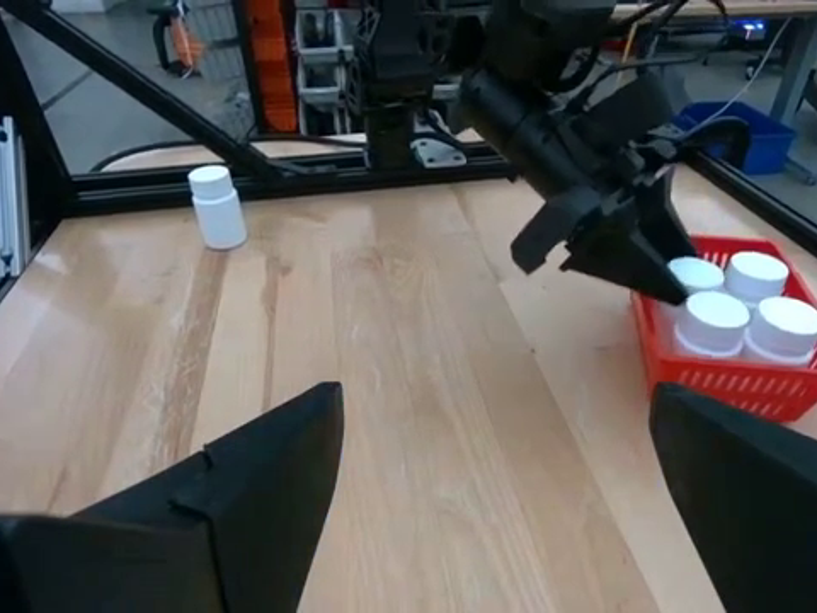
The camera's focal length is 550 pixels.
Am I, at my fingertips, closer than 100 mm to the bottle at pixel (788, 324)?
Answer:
No
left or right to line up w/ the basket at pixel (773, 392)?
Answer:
Right
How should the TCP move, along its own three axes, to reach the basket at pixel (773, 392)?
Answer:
Right by 191 mm, down by 107 mm, forward by 197 mm
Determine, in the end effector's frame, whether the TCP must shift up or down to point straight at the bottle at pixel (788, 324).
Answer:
Down
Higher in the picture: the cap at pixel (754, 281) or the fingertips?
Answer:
The cap at pixel (754, 281)
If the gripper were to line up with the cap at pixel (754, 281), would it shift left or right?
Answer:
Right
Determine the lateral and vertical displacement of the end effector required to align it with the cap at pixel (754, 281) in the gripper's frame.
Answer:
Right by 192 mm, down by 51 mm
